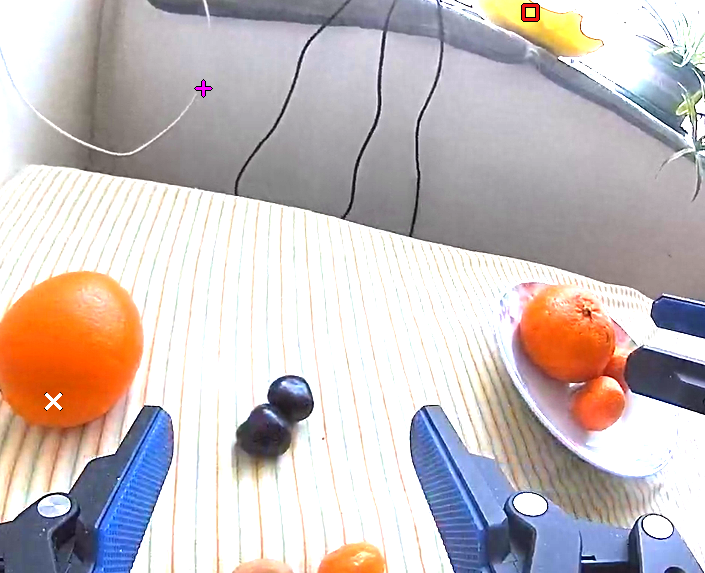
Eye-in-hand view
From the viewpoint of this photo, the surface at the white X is 15.5 centimetres away.
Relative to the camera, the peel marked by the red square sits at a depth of 44.9 centimetres.
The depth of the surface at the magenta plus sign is 44.4 centimetres.
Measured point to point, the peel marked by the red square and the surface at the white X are 58.1 centimetres apart.
